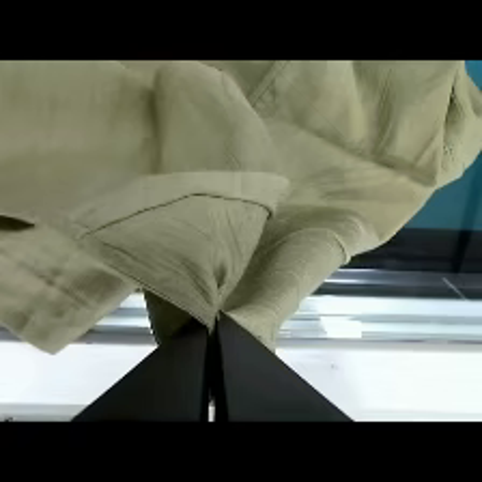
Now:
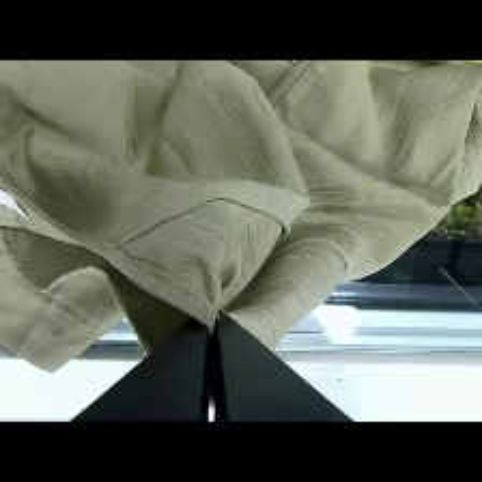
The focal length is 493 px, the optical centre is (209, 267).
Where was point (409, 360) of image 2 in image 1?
[403, 347]
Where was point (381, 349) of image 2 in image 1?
[375, 336]
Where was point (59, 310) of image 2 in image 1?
[60, 293]
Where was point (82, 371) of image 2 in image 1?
[82, 354]
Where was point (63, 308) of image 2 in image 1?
[64, 291]
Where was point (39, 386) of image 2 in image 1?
[40, 369]
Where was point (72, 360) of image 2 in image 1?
[72, 343]
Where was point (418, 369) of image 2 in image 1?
[411, 356]
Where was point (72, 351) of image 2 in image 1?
[72, 333]
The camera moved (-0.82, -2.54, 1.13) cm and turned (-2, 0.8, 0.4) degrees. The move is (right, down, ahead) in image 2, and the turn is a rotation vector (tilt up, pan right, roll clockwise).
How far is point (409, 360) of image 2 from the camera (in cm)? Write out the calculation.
Match in image 1: (403, 347)
Lens distortion: small
Corrected for the turn = (403, 347) rotated by (2, -0.8, -0.4) degrees = (395, 328)
Shift in y = 328 - 360 = -32 px
Pixels from centre = 328 - 267 = 61 px
Depth = (focal length × move down - pixels from centre × move ahead) / shift = (493 × (-2.54) - 61 × 1.13) / (-32) = (-1252.22 - 68.93) / (-32) = -1321.15 / (-32) = 41.3 cm
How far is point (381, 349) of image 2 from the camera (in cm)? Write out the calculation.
Match in image 1: (375, 336)
Lens distortion: small
Corrected for the turn = (375, 336) rotated by (2, -0.8, -0.4) degrees = (367, 317)
Shift in y = 317 - 349 = -32 px
Pixels from centre = 317 - 267 = 50 px
Depth = (focal length × move down - pixels from centre × move ahead) / shift = (493 × (-2.54) - 50 × 1.13) / (-32) = (-1252.22 - 56.5) / (-32) = -1308.72 / (-32) = 40.9 cm
